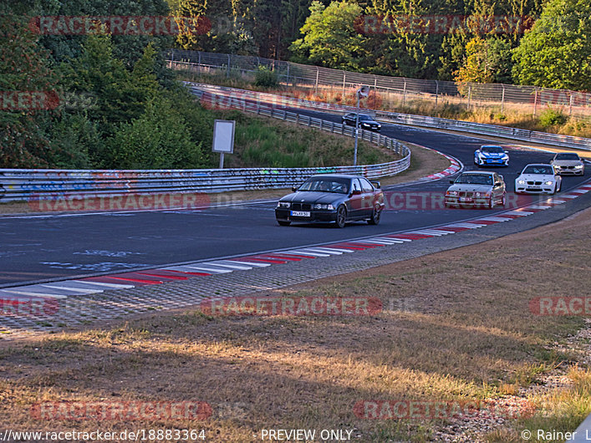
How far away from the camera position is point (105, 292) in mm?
9276

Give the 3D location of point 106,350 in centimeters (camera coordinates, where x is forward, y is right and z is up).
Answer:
(637, -171, -117)

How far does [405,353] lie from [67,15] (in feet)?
131

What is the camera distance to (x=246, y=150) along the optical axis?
165 ft

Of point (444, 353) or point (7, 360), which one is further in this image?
point (444, 353)

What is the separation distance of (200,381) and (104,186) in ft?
66.5

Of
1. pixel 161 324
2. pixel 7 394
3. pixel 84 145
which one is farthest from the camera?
pixel 84 145

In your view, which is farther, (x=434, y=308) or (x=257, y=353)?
(x=434, y=308)

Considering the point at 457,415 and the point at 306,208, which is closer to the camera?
the point at 457,415

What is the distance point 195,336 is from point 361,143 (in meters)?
51.0

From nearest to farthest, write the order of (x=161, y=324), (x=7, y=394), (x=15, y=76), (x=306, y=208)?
(x=7, y=394)
(x=161, y=324)
(x=306, y=208)
(x=15, y=76)

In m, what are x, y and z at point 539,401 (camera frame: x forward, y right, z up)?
(5.68, 2.00, -1.47)

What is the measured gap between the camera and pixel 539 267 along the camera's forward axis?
1330cm

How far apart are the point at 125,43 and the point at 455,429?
4744 centimetres

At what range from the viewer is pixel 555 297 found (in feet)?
34.4

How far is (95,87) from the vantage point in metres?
41.8

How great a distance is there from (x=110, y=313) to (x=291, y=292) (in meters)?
2.76

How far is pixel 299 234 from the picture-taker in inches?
697

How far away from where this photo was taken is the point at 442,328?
26.5 feet

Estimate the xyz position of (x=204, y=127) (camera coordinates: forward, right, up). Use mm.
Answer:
(47732, -6211, 6413)

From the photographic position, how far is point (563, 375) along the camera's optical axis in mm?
6678

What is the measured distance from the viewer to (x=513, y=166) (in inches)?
1954

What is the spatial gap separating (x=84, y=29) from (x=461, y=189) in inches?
1040
